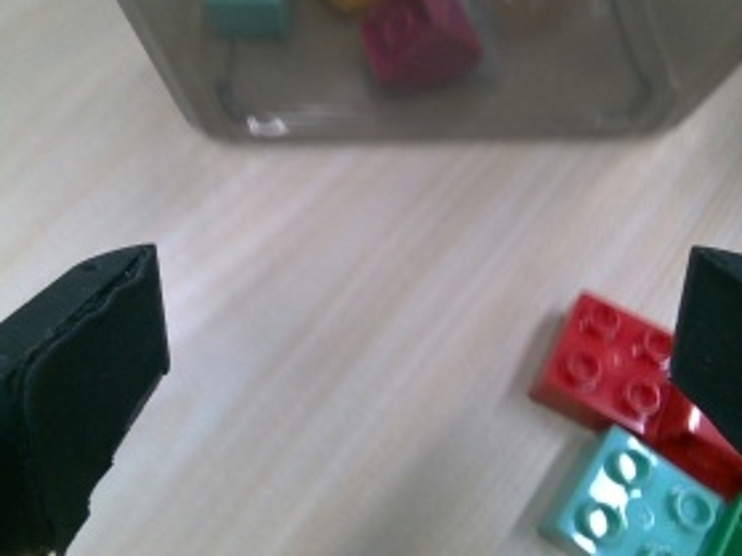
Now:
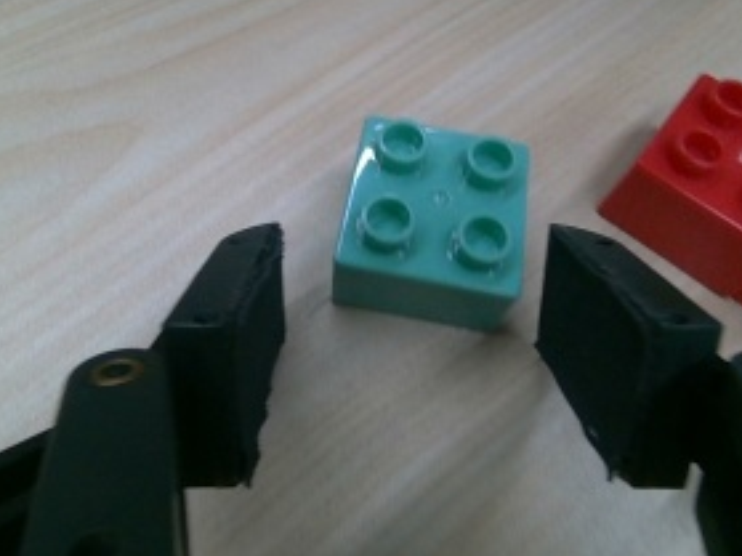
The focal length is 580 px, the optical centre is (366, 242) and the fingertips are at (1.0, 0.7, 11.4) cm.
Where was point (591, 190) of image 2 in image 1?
[521, 378]
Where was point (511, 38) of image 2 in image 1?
[447, 255]
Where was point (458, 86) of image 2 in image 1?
[414, 309]
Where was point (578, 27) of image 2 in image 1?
[496, 233]
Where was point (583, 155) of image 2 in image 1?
[512, 349]
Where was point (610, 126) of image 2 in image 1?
[528, 319]
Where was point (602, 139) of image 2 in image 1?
[524, 331]
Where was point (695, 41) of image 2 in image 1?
[582, 226]
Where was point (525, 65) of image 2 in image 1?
[460, 278]
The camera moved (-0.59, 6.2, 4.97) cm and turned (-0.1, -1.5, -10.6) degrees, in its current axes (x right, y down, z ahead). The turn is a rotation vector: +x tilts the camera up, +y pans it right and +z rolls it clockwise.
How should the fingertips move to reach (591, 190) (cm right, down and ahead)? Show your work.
Match in image 1: (521, 378)
Lens distortion: small
Without the rotation = (521, 378) rotated by (0.1, 1.5, 10.6) degrees = (509, 406)
Parallax in y = 406 - 190 = 216 px
Pixels from centre = 406 - 242 = 164 px
Depth = (focal length · move down - pixels from centre · move ahead) / parallax = (580 · 6.2 - 164 · 4.97) / 216 = (3596 - 815.08) / 216 = 2780.92 / 216 = 12.9 cm
Right of the camera = (x - centre x) · depth / focal length = (591 - 366) · 12.9 / 580 = 5.0 cm
Down from the camera = (y - centre y) · depth / focal length = (190 - 242) · 12.9 / 580 = -1.2 cm
From the fingertips = (right, down, depth) - fingertips = (5.0, -1.2, 12.9) - (1.0, 0.7, 11.4) = (4.0, -1.9, 1.5) cm
Between the fingers? no
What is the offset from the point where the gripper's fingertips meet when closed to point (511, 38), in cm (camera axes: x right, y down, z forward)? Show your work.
Match in image 1: (447, 255)
Lens distortion: small
Without the rotation = (447, 255) rotated by (0.1, 1.5, 10.6) degrees = (459, 270)
Parallax in y = 270 - 38 = 232 px
Pixels from centre = 270 - 242 = 28 px
Depth = (focal length · move down - pixels from centre · move ahead) / parallax = (580 · 6.2 - 28 · 4.97) / 232 = (3596 - 139.16) / 232 = 3456.84 / 232 = 14.9 cm
Right of the camera = (x - centre x) · depth / focal length = (511 - 366) · 14.9 / 580 = 3.7 cm
Down from the camera = (y - centre y) · depth / focal length = (38 - 242) · 14.9 / 580 = -5.2 cm
From the fingertips = (right, down, depth) - fingertips = (3.7, -5.2, 14.9) - (1.0, 0.7, 11.4) = (2.7, -5.9, 3.5) cm
Between the fingers? no
